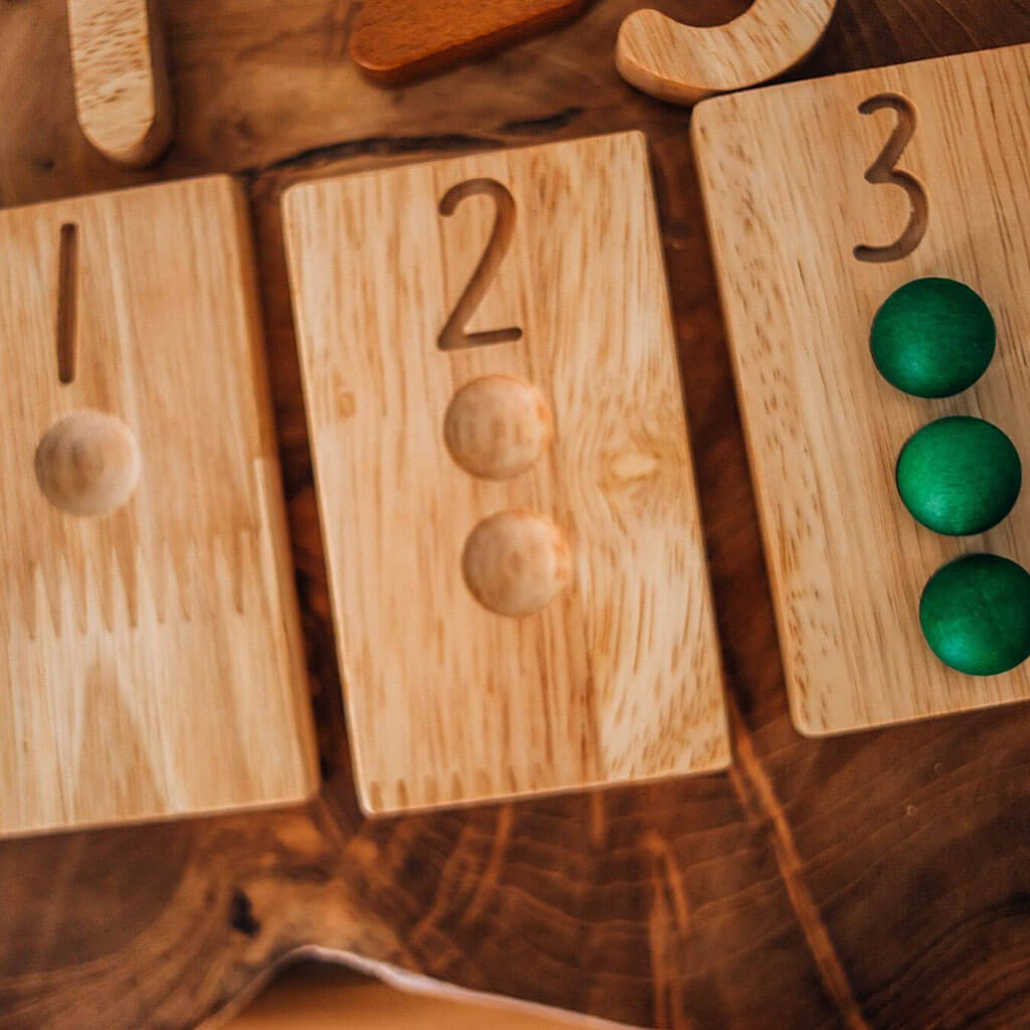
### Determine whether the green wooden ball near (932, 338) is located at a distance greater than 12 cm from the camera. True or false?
true

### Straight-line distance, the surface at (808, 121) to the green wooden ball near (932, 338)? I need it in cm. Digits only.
4.8

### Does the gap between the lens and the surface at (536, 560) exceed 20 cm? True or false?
true

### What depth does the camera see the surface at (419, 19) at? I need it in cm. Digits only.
31.0

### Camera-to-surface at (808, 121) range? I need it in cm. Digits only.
29.8

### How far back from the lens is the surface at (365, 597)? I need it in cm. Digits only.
29.1

